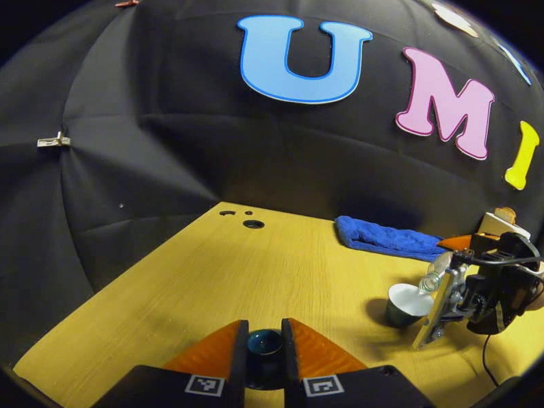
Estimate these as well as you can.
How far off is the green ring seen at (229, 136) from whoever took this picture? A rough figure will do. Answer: I can't see the green ring here.
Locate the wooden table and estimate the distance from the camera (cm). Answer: (205, 293), 27 cm
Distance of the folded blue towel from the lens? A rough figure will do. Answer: approx. 56 cm
